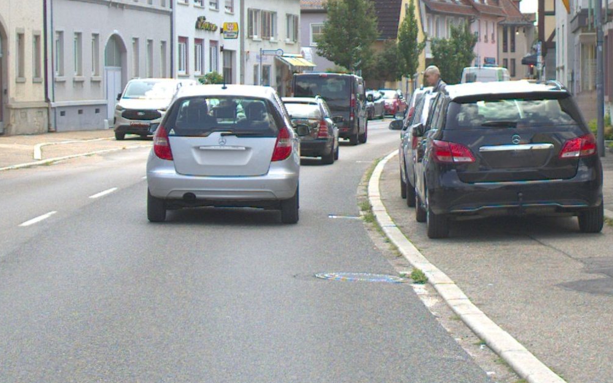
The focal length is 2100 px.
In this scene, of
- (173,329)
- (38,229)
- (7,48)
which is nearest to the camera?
(173,329)

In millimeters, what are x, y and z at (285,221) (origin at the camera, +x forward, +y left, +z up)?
(24468, 249, -348)

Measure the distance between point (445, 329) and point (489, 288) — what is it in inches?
102

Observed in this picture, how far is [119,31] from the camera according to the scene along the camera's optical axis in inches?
3007

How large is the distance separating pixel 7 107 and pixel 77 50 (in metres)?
9.58

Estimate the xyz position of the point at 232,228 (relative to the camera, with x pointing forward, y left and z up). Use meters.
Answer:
(23.24, 0.82, -0.41)

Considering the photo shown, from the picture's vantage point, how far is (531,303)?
49.8ft

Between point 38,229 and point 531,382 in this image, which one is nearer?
point 531,382

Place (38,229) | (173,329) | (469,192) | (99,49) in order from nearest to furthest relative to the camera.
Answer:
(173,329) < (469,192) < (38,229) < (99,49)

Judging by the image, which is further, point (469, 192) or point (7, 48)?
point (7, 48)

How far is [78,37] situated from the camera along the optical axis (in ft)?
234

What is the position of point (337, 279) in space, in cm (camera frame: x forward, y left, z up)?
(1688, -25, -70)

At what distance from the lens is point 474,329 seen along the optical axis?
541 inches

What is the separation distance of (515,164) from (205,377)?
9681 mm

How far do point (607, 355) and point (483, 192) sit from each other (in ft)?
28.1

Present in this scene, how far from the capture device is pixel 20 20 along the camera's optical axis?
6317 cm

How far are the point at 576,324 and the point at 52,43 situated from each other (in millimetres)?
55189

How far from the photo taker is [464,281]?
54.7 ft

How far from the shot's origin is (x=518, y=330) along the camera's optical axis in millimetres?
13491

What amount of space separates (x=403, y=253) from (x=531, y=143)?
1814 mm

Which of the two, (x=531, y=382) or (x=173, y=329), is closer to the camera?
(x=531, y=382)

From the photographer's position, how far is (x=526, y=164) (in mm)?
20478

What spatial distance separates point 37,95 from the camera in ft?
214
